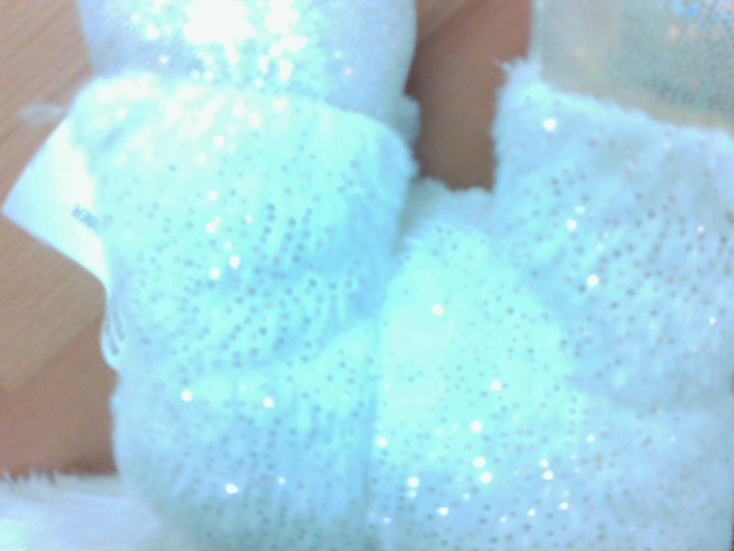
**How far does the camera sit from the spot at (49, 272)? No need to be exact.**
16 cm

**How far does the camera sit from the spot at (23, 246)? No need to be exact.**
16 cm

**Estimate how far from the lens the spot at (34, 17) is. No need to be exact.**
15 cm

